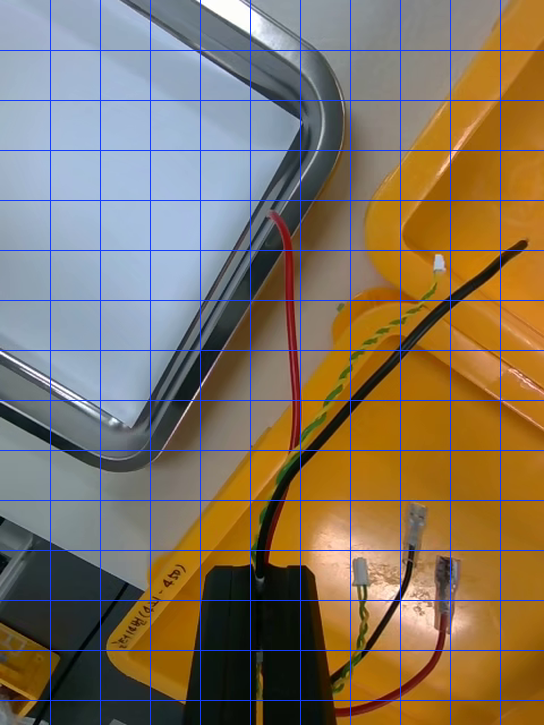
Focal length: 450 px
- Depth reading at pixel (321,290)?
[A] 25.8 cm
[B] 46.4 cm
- A
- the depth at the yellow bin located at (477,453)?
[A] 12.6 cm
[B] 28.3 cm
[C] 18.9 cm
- B
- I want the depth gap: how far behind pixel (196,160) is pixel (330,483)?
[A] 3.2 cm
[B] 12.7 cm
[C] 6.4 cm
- C
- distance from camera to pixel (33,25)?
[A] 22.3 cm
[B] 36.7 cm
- A
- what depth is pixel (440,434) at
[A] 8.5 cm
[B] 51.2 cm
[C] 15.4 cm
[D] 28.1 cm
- D
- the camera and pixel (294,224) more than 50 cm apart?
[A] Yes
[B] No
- B
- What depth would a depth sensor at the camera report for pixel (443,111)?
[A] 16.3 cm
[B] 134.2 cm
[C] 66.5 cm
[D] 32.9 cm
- A
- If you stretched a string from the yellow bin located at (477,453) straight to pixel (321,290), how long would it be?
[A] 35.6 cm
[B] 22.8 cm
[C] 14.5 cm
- C
